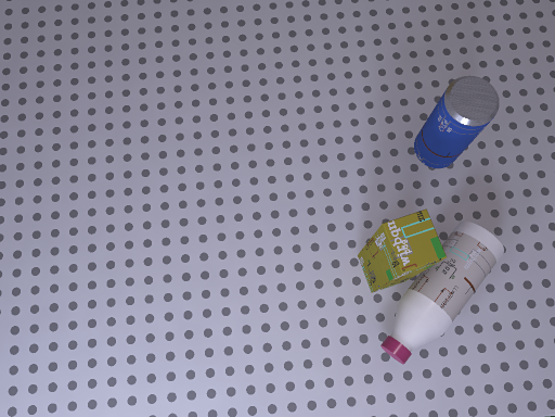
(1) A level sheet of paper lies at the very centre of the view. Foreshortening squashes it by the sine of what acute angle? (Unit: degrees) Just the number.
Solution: 75
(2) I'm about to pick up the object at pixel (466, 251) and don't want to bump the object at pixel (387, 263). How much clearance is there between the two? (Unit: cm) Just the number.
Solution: 0.4
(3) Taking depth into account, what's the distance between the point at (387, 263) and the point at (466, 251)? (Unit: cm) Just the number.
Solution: 12.0
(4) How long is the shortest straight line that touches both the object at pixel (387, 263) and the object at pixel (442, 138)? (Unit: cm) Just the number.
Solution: 10.3
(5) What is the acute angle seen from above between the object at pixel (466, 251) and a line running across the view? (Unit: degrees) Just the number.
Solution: 50
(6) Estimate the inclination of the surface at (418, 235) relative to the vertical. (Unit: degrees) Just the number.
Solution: 90
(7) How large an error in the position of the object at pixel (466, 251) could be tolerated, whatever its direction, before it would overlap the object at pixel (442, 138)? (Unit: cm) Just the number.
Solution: 7.1
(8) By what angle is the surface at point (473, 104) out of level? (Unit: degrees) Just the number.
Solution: 0
